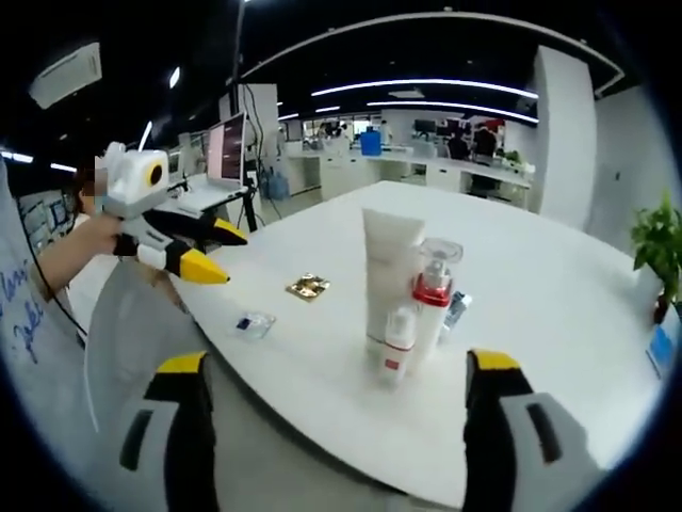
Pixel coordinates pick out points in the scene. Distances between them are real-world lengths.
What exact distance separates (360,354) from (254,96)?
15.849 feet

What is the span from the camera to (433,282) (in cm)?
18.1

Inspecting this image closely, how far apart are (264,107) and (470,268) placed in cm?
471.0

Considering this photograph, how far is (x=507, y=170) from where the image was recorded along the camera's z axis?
2.56 m

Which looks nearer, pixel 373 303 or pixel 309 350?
pixel 373 303

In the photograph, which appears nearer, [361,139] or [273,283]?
[273,283]

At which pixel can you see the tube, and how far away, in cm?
[390,272], 20.6 cm

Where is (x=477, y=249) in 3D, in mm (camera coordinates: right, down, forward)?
(360, -13, 499)

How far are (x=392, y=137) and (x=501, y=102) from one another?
2950 mm

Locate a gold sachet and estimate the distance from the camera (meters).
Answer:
(307, 286), 0.410 meters

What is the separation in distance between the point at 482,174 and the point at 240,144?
2.21 m

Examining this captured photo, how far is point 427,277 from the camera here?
0.18 metres

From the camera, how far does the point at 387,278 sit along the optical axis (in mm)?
211

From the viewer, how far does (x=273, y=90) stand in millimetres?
3617

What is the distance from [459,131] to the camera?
363.3 centimetres

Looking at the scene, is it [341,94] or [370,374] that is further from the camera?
[341,94]

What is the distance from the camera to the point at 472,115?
3.71 metres

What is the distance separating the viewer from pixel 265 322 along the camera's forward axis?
329 millimetres

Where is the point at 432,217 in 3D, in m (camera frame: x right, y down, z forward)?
(0.312, -0.124, 0.696)
